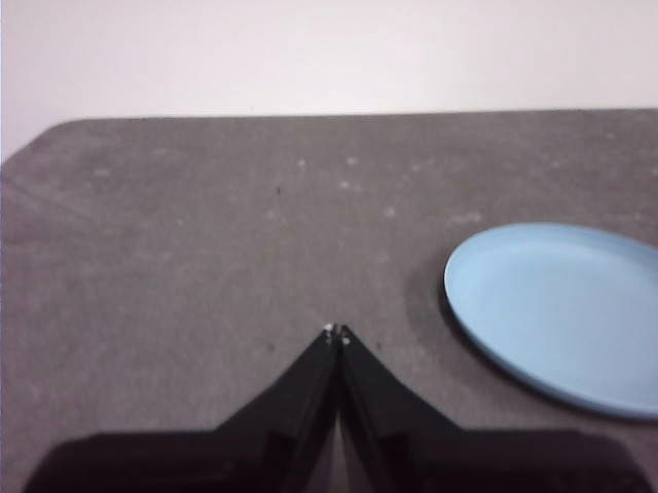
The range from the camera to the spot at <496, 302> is 0.355 m.
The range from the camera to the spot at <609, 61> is 0.757 m.
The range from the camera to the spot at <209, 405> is 0.279 m.
